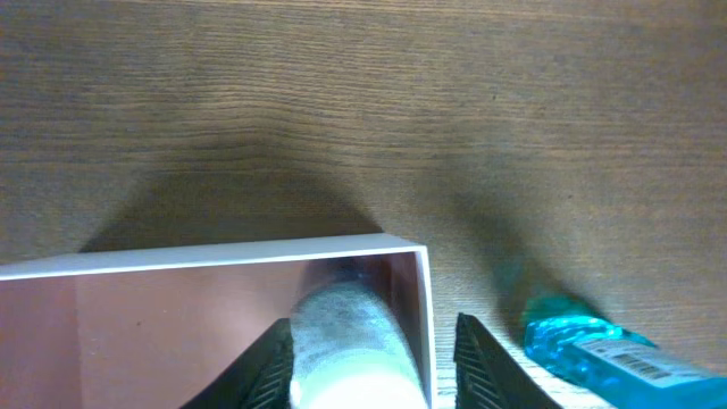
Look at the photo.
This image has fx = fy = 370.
### is the bottle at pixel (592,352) on the left or right of the robot's hand in this shot?
a) right
b) left
a)

### Is the end effector positioned to the left of the white box at pixel (119,340)?
a) No
b) Yes
a)

### Which vertical direction in the image takes the gripper toward the bottle, down or up?
a) down
b) up
a)

